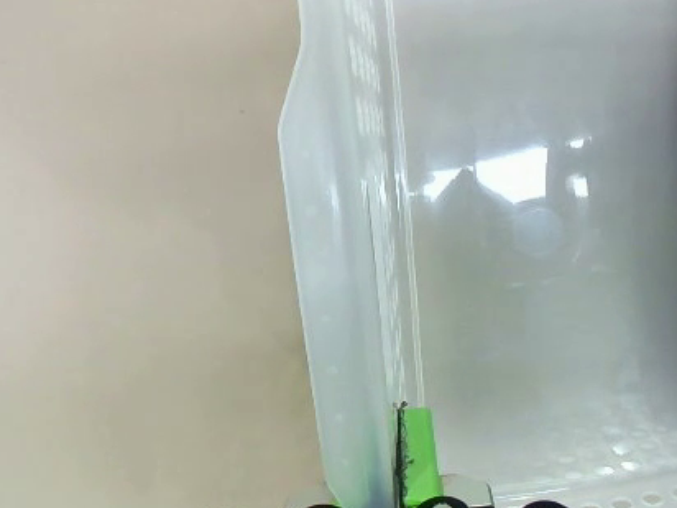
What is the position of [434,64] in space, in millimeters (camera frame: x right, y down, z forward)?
(30, -59, 178)

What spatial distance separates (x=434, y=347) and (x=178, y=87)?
4.75 inches

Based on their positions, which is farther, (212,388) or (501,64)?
(212,388)

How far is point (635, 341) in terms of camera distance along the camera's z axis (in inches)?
7.51

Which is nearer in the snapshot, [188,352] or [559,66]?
[559,66]

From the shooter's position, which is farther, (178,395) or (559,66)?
(178,395)

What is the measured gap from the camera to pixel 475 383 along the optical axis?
0.647 feet

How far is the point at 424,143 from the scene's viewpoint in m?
0.18

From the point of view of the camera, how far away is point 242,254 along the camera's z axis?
0.20m

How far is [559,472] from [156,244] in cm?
16.9

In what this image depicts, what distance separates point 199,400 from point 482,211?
0.12 metres

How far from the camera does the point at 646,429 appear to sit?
19.8cm

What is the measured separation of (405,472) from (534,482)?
4.53 inches

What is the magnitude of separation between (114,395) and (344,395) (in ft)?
0.46

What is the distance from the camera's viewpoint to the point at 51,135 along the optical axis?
18.8 cm

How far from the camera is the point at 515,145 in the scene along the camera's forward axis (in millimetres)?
183

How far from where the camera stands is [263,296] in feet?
0.65

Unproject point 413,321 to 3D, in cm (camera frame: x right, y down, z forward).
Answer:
(2.5, 2.3, 19.8)

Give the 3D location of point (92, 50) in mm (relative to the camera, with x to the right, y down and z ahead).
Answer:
(-82, -68, 180)

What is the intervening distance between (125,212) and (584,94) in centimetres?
15.7

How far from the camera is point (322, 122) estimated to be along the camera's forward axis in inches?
3.76
